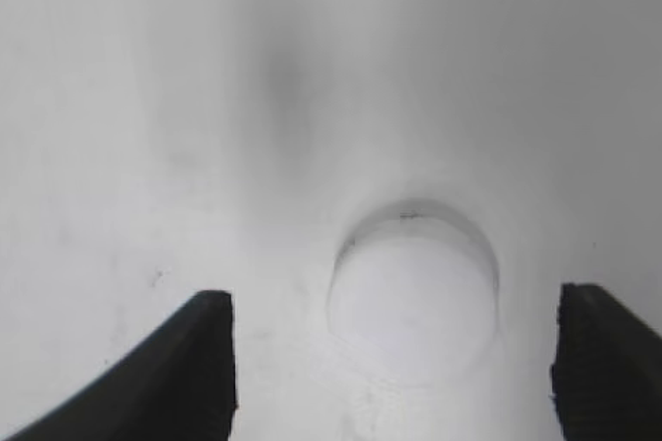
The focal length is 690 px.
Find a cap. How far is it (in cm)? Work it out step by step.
Location: (413, 290)
Edges: (411, 200), (411, 388)
Size in pixels = 388 - 200 = 188 px
Physical size ≈ 4.4 cm
Depth = focal length · physical size / size in pixels = 690 · 4.4 / 188 = 16.1 cm
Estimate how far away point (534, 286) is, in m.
0.16
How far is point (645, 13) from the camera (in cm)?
13.6
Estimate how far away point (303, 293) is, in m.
0.16
